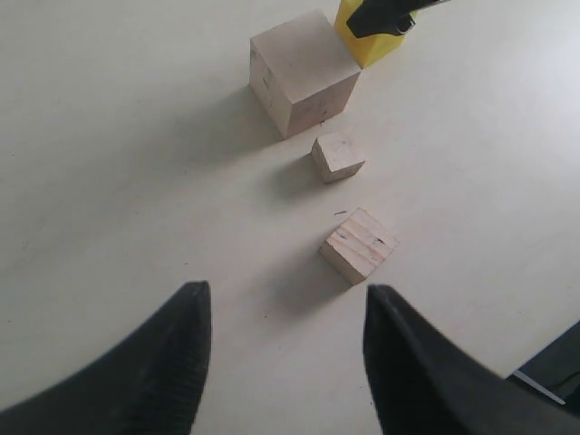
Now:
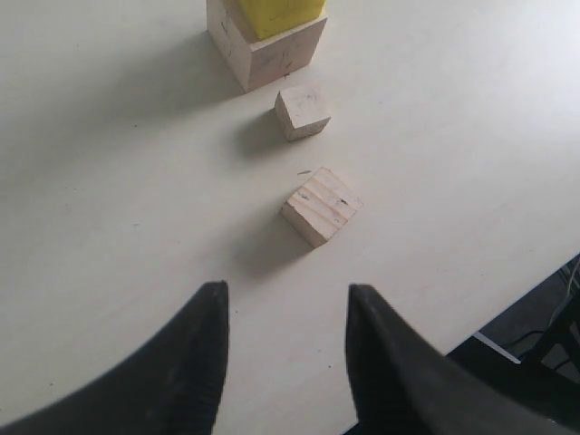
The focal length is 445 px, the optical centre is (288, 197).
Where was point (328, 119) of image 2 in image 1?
[363, 162]
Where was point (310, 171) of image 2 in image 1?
[346, 211]
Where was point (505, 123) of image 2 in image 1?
[536, 163]
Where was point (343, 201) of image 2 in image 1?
[379, 240]
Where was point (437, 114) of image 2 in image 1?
[468, 155]
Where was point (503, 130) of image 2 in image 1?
[535, 169]
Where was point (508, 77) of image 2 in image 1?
[537, 118]
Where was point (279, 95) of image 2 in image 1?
[316, 141]
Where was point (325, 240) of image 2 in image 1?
[364, 278]
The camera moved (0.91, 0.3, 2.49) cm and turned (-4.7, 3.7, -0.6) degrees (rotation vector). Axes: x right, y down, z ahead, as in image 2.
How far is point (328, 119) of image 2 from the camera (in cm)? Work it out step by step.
Same point in image 1: (363, 162)
Lens distortion: small
Without the rotation = (363, 162) rotated by (4.7, -3.7, 0.6) degrees = (335, 126)
Disparity in x = 335 − 328 = 7 px, too small to triangulate
Estimated depth ≈ 42.0 cm
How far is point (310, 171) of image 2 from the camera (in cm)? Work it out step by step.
Same point in image 1: (346, 211)
Lens distortion: small
Without the rotation = (346, 211) rotated by (4.7, -3.7, 0.6) degrees = (317, 175)
Disparity in x = 317 − 310 = 7 px, too small to triangulate
Estimated depth ≈ 44.0 cm
